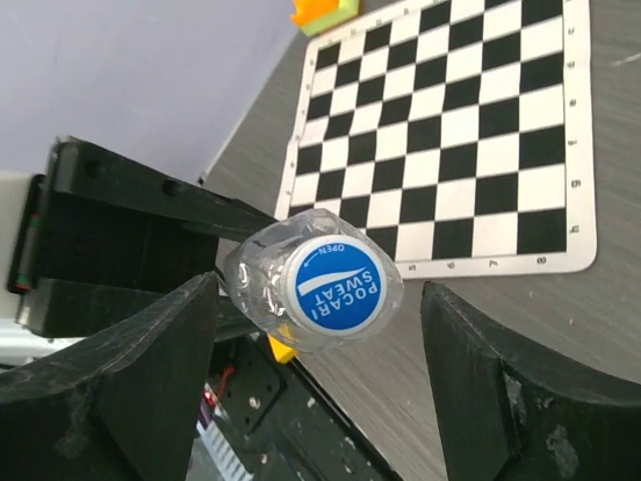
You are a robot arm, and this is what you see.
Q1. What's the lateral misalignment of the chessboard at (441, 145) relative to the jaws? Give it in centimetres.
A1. Maybe 11.1 centimetres to the right.

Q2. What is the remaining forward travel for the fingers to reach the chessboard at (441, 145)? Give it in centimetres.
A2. 28.5 centimetres in the pointing direction.

